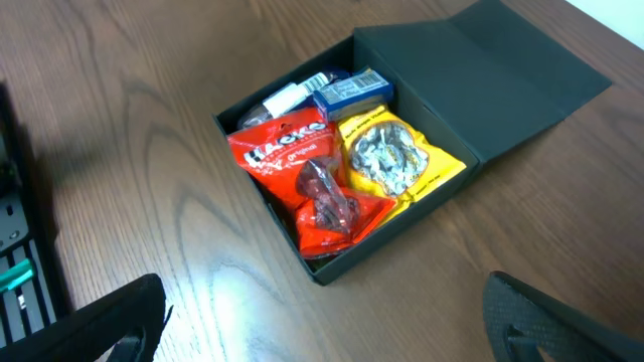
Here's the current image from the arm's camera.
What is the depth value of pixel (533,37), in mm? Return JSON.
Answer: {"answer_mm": 427}
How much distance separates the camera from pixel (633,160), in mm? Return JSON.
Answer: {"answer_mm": 355}
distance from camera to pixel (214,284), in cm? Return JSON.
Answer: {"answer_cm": 35.4}
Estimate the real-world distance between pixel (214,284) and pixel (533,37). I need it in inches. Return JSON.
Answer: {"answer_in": 19.8}
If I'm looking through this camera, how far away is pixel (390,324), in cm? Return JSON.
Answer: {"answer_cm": 32.0}
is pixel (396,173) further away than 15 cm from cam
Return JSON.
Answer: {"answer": true}
